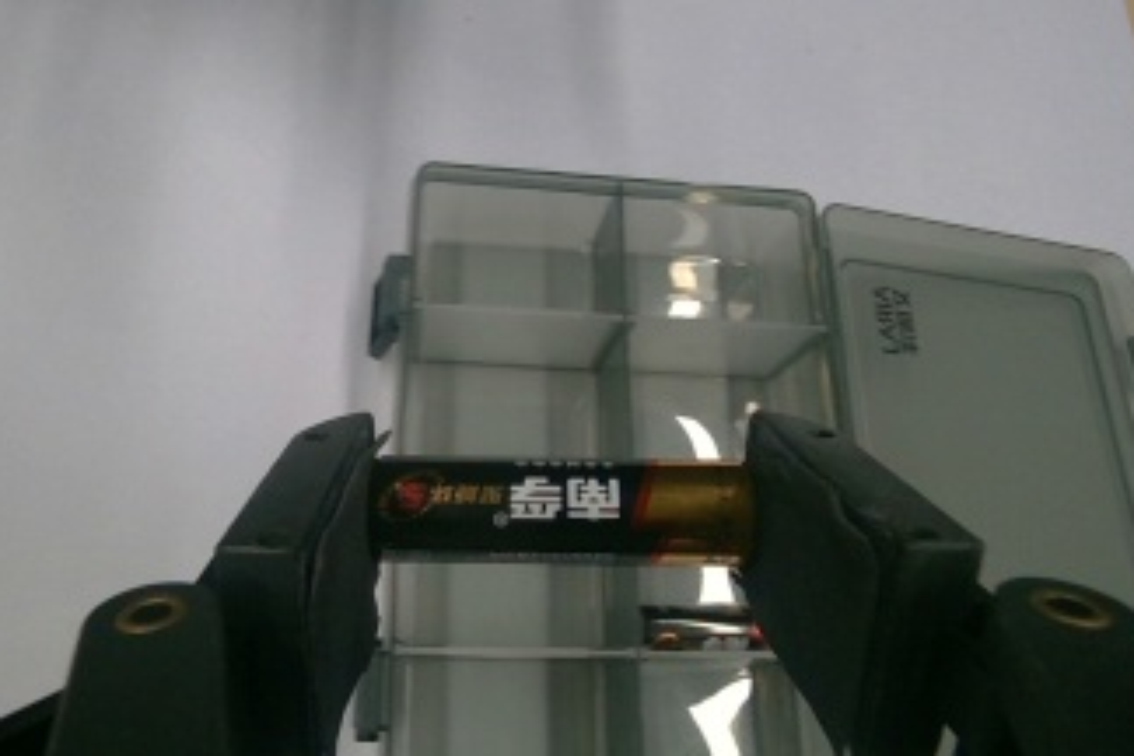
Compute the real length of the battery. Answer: 1.6 inches
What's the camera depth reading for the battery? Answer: 3.3 inches
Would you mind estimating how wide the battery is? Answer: 0.4 inches
